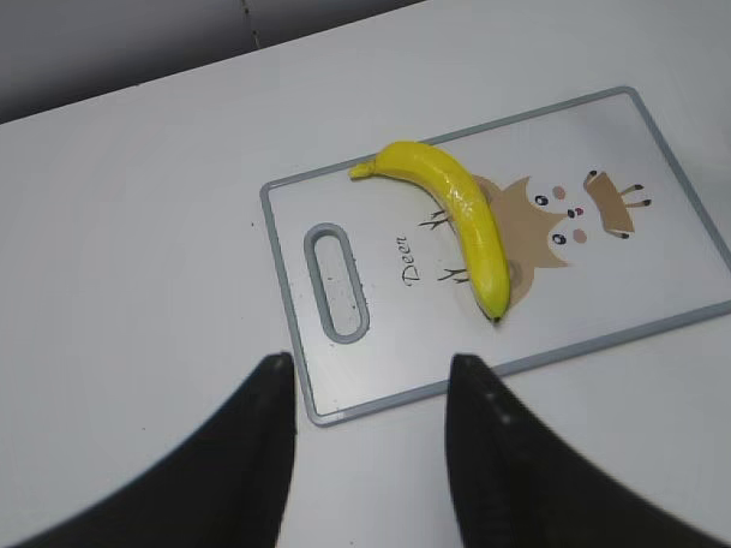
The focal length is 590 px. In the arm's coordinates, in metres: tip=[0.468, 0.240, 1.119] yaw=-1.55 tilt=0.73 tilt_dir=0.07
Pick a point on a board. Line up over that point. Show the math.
Board: pixel (618, 256)
Going straight down, the gripper lands at: (381, 456)
Offset right in the image: about 0.193 m
Offset up in the image: about 0.156 m
Image right, in the arm's axes = (cos(yaw), sin(yaw)) = (cos(-1.55), sin(-1.55)) = (0.021, -1.000)
Image up, in the arm's axes = (-sin(yaw), cos(yaw)) = (1.000, 0.021)
Move = offset right * image right + offset up * image up = 0.193 * (0.021, -1.000) + 0.156 * (1.000, 0.021) = (0.160, -0.190) m
Goal = tip + move = (0.468, 0.240) + (0.160, -0.190) = (0.628, 0.050) m
Distance to move = sqrt(0.160^2 + (-0.190)^2) = 0.248 m
Already lined up (within 0.02 m)? 0.248 >= 0.02, so no
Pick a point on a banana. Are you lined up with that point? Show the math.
Banana: pixel (421, 164)
Going straight down, the gripper lands at: (381, 456)
Offset right in the image: about 0.035 m
Offset up in the image: about 0.234 m
Image right, in the arm's axes = (cos(yaw), sin(yaw)) = (cos(-1.55), sin(-1.55)) = (0.021, -1.000)
Image up, in the arm's axes = (-sin(yaw), cos(yaw)) = (1.000, 0.021)
Move = offset right * image right + offset up * image up = 0.035 * (0.021, -1.000) + 0.234 * (1.000, 0.021) = (0.235, -0.030) m
Goal = tip + move = (0.468, 0.240) + (0.235, -0.030) = (0.703, 0.210) m
Distance to move = sqrt(0.235^2 + (-0.030)^2) = 0.237 m
Lined up (within 0.02 m)? 0.237 >= 0.02, so no
